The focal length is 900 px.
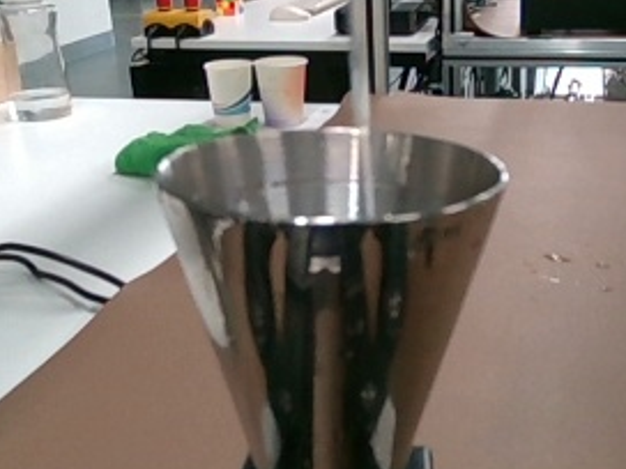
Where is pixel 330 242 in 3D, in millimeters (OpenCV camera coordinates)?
(2, 1, 99)

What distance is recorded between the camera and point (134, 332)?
65.9cm

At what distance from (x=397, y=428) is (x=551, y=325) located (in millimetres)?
539

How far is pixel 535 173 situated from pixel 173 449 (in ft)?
1.864

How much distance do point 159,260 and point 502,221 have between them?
314mm

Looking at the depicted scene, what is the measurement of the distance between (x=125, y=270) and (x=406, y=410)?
0.698m

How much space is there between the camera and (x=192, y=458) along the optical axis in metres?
0.508

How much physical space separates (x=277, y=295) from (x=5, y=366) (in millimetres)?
586

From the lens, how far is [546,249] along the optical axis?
0.757m

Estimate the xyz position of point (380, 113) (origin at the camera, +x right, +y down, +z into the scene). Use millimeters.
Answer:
(96, -169, 1240)

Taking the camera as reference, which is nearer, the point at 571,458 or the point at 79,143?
the point at 571,458

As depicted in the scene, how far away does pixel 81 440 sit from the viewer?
0.533 m

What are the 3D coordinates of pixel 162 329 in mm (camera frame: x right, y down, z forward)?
(-107, 68, 660)

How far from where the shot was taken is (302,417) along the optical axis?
113 millimetres

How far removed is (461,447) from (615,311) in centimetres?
20.8

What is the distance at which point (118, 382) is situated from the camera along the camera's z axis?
0.593 metres

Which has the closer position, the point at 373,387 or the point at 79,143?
the point at 373,387

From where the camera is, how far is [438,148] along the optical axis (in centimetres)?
13.3

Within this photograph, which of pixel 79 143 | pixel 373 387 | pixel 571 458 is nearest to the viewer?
pixel 373 387

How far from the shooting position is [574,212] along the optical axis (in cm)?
83.8

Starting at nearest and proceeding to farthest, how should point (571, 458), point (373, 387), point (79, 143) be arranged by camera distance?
point (373, 387), point (571, 458), point (79, 143)

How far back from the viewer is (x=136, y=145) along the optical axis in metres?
1.064
